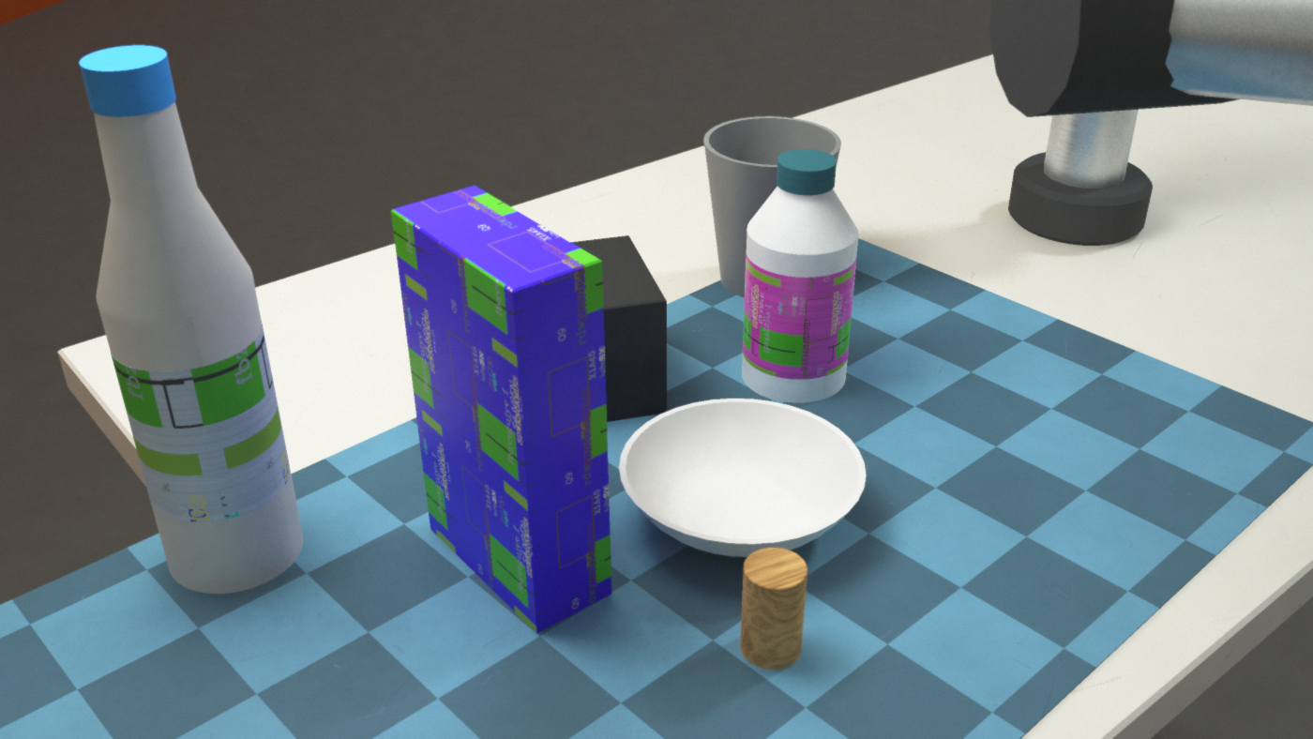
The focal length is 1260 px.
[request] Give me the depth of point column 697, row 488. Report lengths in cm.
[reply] About 61.1 centimeters
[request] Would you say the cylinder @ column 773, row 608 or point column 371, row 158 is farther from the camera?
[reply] Point column 371, row 158
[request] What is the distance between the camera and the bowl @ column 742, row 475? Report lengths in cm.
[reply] About 62.0 centimeters
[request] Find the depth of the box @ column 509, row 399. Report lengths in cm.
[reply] About 47.5 centimeters
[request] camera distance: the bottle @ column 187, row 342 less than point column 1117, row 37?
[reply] No
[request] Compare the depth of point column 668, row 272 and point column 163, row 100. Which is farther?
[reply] Point column 668, row 272
